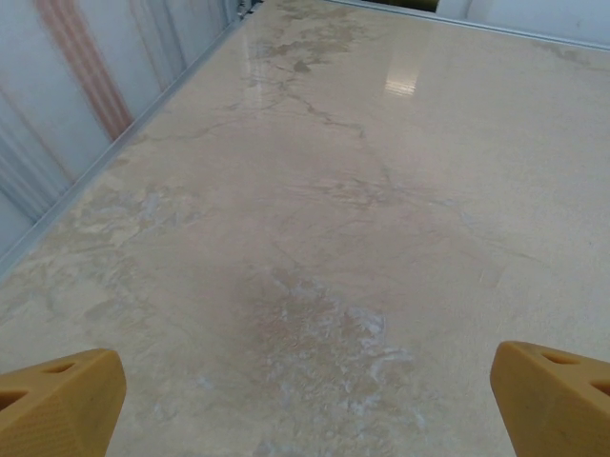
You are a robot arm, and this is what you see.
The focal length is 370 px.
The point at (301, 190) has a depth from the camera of 10.4 in.
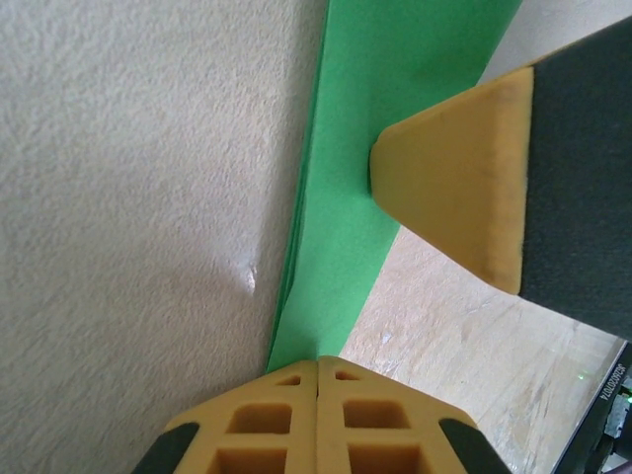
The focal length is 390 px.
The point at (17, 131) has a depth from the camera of 2.0 in.
